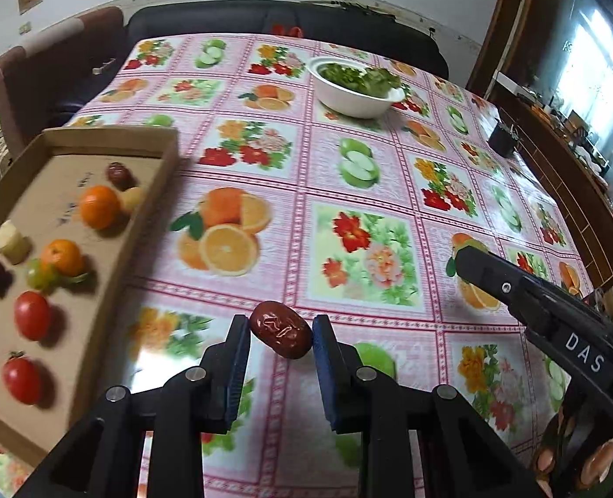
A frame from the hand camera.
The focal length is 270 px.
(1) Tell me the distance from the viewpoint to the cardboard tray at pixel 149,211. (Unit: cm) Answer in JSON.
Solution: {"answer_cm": 19.1}
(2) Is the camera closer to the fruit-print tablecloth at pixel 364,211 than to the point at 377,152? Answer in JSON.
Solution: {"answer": true}
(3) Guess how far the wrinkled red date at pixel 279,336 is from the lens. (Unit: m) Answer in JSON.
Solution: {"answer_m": 0.113}
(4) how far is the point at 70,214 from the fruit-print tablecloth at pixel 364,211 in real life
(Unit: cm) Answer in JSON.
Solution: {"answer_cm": 28.1}
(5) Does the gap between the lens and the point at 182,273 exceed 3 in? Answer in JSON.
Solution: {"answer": true}
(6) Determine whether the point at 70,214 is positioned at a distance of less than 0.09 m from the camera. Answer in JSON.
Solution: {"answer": false}
